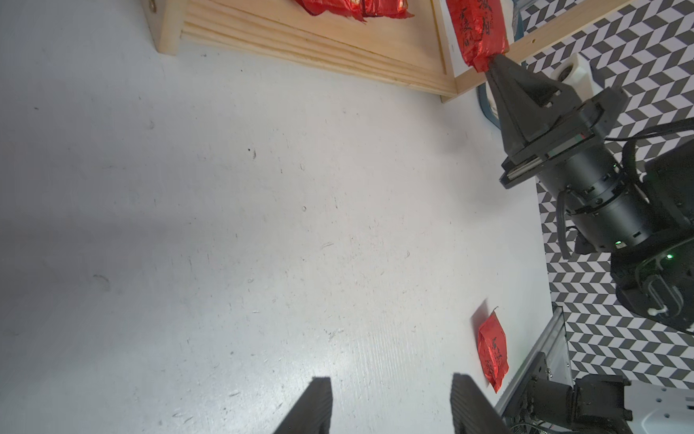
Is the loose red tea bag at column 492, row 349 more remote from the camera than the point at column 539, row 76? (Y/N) Y.
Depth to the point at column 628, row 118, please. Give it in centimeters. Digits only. 51.2
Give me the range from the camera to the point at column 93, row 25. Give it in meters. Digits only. 0.155
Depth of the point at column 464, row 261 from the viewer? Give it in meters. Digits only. 0.347
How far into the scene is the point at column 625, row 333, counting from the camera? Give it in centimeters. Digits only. 52.6
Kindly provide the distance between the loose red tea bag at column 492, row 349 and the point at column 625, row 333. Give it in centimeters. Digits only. 49.3
